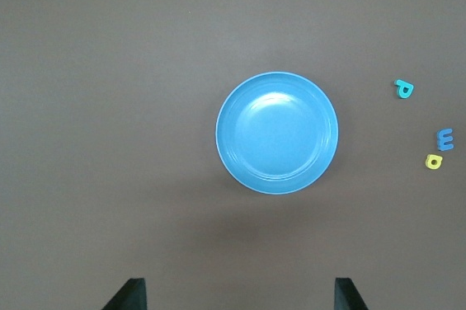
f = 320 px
Q1. Per the end effector's camera, does it need to go up or down to point at the blue plate near column 276, row 133? Reply in plain English.
A1. Move up in the image.

Q2. Quick one: lateral offset from the jaws to the blue plate near column 276, row 133? Roughly is fine. Reply in plain English.
A2. For the blue plate near column 276, row 133: 3 centimeters right.

Q3. How deep is the blue plate near column 276, row 133 relative to the fingertips, in the gripper's pointing direction? Roughly is fine. Reply in plain English.
A3. About 38 centimeters.

